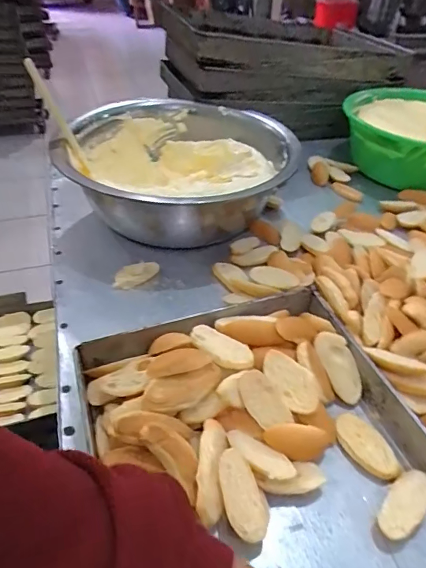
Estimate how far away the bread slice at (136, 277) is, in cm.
74.7
